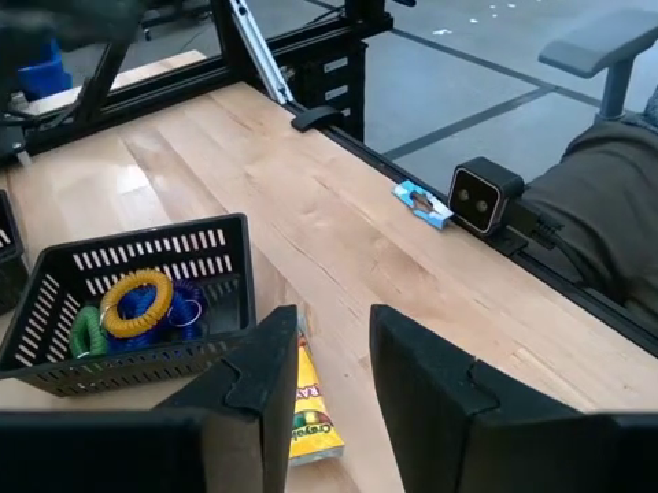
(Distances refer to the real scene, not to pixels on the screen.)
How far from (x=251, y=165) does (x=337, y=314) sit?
0.737 ft

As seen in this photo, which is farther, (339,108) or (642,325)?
(339,108)

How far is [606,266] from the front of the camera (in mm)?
629

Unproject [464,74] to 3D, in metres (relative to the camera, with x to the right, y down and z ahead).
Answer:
(0.727, -0.934, 2.470)

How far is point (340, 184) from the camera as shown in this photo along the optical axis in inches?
17.37

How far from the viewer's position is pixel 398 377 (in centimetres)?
8.4

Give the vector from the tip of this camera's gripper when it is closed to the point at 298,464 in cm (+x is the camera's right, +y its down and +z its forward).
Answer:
(-2.0, 10.4, 14.0)

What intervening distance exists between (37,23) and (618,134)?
2.667 ft

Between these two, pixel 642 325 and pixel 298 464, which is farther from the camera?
pixel 642 325

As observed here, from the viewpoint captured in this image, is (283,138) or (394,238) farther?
(283,138)

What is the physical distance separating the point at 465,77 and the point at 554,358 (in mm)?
2431

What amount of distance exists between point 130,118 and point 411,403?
607 mm

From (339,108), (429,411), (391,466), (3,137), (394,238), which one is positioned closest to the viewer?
(429,411)

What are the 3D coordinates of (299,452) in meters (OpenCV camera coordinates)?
(-0.016, 0.109, 0.232)

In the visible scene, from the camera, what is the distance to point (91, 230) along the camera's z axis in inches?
16.34

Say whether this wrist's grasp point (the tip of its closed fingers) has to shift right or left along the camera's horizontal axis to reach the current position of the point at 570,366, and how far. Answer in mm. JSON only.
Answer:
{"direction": "right", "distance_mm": 148}

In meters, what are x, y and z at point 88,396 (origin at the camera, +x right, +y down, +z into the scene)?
(-0.162, 0.101, 0.285)

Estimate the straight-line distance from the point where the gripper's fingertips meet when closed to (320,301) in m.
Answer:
0.226

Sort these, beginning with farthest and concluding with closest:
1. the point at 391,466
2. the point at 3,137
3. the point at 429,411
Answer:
the point at 3,137 > the point at 391,466 > the point at 429,411

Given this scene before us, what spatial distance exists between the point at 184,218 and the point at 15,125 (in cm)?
31.0

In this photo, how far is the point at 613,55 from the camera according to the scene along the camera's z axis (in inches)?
29.73

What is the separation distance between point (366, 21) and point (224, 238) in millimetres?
552

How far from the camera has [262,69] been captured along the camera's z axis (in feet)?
1.919

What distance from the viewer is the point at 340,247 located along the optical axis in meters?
0.377

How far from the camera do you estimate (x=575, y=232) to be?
25.43 inches

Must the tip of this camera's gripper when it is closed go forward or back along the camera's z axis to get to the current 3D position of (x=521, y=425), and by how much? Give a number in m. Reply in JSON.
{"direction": "back", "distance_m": 0.061}

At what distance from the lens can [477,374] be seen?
0.070 meters
